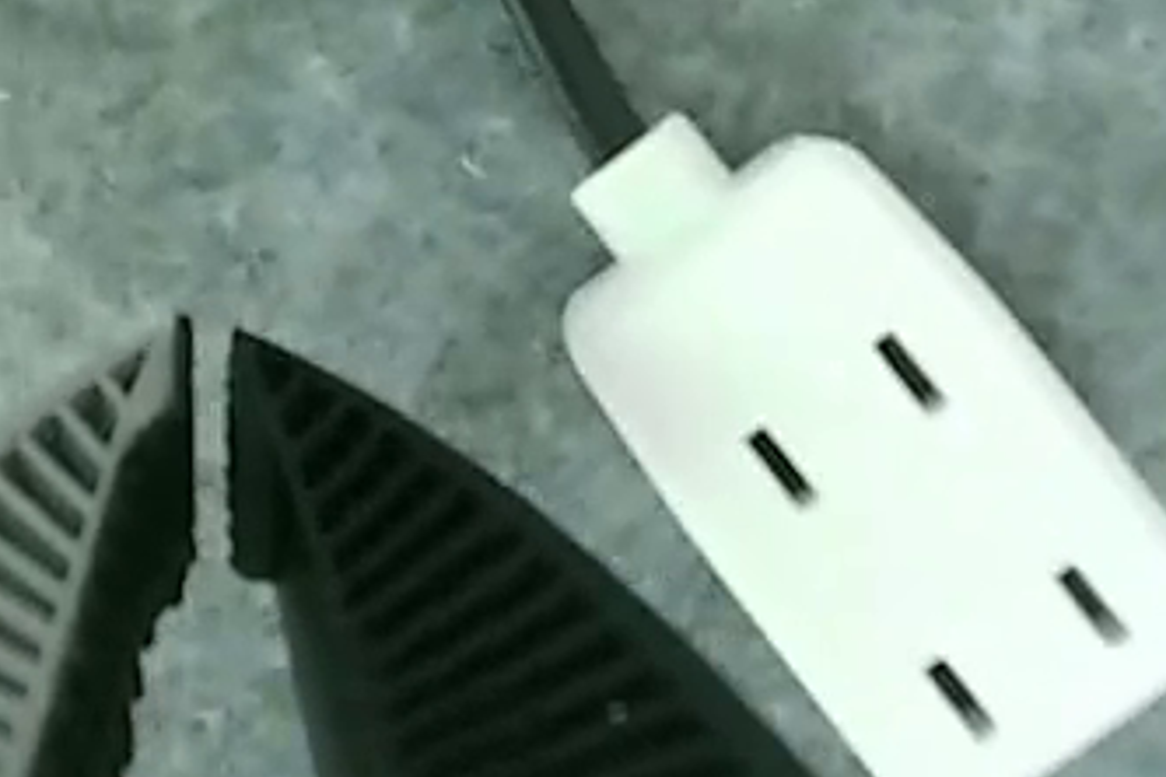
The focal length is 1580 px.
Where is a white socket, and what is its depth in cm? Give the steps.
Pixel: (891, 474)
Endpoints: (713, 565), (1021, 328)
Apparent size = sqrt((1021 - 713)**2 + (565 - 328)**2) = 389 px
Physical size ~ 3.0 cm
Depth = focal length * physical size / apparent size = 1580 * 3.0 / 389 = 12.2 cm
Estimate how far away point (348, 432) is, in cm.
11.6
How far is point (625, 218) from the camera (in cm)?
13.0
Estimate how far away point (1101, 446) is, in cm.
12.3
